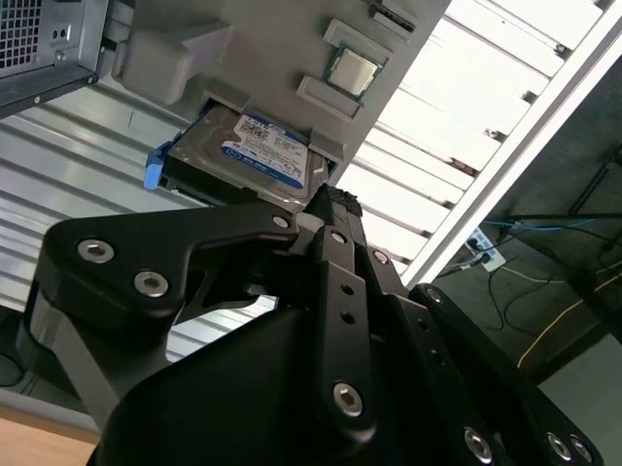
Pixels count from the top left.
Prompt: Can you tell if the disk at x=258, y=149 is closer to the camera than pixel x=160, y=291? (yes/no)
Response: no

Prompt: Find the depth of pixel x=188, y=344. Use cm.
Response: 52.1 centimeters

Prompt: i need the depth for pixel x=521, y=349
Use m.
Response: 1.666 meters

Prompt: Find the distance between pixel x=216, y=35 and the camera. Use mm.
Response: 276 millimeters

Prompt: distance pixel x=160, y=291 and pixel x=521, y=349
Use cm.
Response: 192.5 centimeters

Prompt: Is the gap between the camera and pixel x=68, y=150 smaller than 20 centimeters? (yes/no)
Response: no

